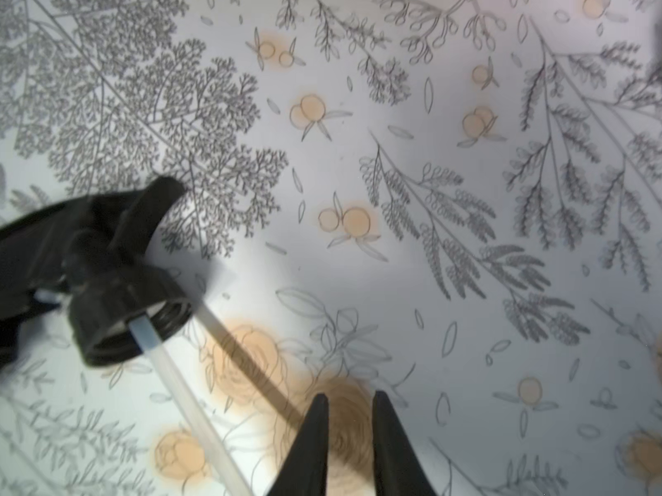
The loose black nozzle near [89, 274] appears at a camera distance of 92 mm.
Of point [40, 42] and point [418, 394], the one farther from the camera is point [40, 42].
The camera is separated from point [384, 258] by 106 mm.
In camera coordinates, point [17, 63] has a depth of 122 mm.
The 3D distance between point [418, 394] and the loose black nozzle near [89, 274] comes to 117 mm.
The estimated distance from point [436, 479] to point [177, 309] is 112 mm.
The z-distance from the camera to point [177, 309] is 106 mm.
